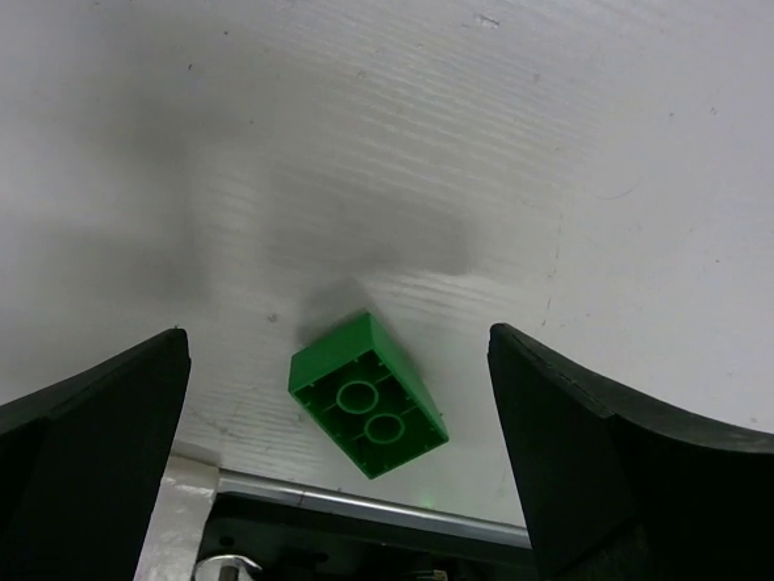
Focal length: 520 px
Distance from the end of the fingers to the green brick near (355,380), please.
A: 2 cm
B: 3 cm
Answer: A
